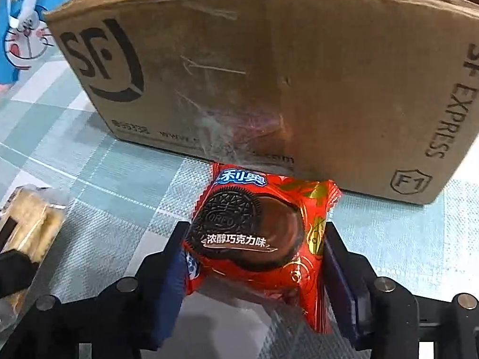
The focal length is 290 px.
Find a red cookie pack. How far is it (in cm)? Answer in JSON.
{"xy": [258, 227], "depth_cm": 10.2}
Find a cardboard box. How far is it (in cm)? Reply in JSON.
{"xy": [368, 85], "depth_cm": 9.5}
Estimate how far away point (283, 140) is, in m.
0.136
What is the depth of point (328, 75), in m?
0.098
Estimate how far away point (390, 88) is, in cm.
9.2
